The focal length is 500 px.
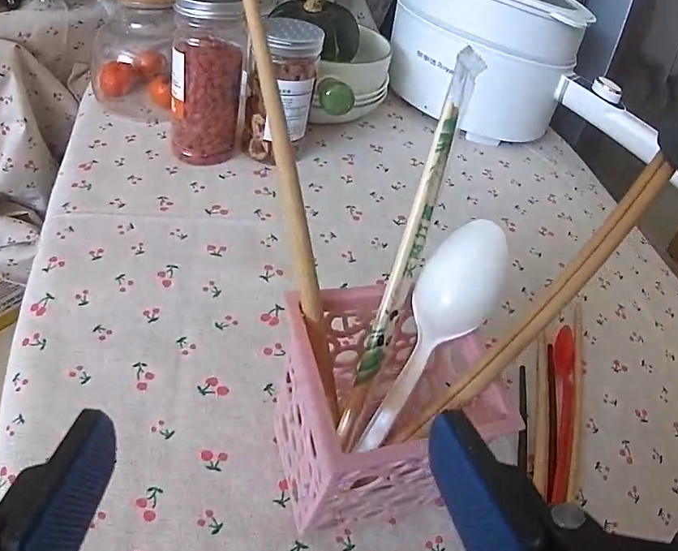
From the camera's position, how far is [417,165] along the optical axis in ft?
1.56

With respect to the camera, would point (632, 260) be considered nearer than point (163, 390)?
No

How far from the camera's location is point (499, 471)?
0.297 feet

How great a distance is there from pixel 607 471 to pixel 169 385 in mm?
280

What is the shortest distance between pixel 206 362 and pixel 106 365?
59 mm

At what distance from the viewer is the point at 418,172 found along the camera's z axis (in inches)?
18.42

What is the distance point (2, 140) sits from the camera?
45.9cm

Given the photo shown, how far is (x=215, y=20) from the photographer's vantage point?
0.32 metres

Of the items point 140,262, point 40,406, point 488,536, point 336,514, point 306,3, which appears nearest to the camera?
point 488,536

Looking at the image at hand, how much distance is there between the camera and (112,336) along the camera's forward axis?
0.28 meters

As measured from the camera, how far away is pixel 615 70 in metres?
0.60

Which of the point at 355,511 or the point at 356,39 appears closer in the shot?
the point at 355,511

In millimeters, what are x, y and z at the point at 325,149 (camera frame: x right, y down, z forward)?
(-11, -118, 460)

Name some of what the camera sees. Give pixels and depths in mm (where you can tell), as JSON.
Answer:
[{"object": "cherry-print counter", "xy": [163, 346], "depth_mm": 279}, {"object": "white plastic spoon", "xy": [455, 281], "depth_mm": 170}, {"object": "pink holder", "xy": [358, 480]}, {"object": "red spoon", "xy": [564, 363], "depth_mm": 325}, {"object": "bare wooden chopstick", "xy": [276, 135], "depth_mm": 163}, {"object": "spice jars", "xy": [208, 75], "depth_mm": 349}]

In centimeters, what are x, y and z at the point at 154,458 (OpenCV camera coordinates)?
(-9.2, 9.4, 23.0)

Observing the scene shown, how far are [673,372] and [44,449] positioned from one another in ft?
1.50

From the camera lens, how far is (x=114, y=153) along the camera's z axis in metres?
0.40

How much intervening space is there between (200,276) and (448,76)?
339 millimetres
